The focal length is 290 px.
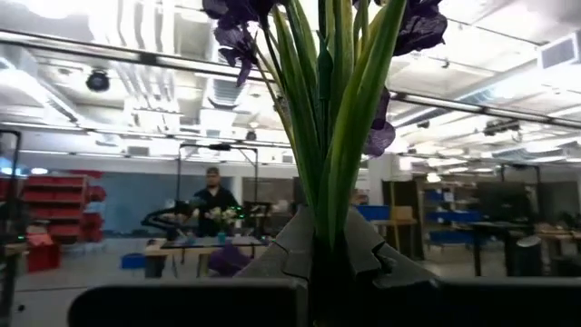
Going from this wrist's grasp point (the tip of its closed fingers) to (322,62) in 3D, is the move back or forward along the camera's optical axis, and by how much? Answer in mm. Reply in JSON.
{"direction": "back", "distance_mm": 20}

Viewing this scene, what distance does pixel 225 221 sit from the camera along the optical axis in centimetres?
317.5

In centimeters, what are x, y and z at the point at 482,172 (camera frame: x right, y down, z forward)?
(314.9, 9.6, 485.3)

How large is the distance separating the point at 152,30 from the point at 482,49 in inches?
140.94

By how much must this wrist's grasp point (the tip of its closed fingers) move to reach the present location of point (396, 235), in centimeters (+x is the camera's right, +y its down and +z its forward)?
(148.5, 98.6, 414.4)

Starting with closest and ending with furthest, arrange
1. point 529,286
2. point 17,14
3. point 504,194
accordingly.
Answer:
1. point 529,286
2. point 17,14
3. point 504,194

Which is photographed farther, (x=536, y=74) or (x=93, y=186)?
(x=93, y=186)

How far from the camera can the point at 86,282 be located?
4.002m

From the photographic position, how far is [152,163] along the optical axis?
5.131m

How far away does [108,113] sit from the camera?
4753 millimetres

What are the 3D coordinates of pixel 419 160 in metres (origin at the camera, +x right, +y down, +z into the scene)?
(2.211, -0.105, 5.118)

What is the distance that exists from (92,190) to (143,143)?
117.2 centimetres

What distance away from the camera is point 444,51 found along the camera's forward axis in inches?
137.00

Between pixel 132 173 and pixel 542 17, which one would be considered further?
pixel 132 173

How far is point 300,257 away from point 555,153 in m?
6.145

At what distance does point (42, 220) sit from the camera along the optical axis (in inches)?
187.89

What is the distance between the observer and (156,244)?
266.0 centimetres

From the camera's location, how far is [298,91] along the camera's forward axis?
0.092 metres

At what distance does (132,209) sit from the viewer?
197.77 inches

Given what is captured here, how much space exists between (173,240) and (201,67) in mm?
1668

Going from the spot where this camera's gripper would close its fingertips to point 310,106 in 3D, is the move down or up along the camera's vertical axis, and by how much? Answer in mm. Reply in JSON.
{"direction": "up", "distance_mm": 38}

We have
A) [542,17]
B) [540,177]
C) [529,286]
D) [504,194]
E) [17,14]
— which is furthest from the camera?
[540,177]

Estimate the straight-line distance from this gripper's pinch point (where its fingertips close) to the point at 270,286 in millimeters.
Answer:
76

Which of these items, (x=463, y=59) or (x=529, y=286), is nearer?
(x=529, y=286)

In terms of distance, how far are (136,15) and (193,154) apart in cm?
259.4

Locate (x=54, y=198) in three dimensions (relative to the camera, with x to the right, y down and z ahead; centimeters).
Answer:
(-397.5, 53.6, 485.6)
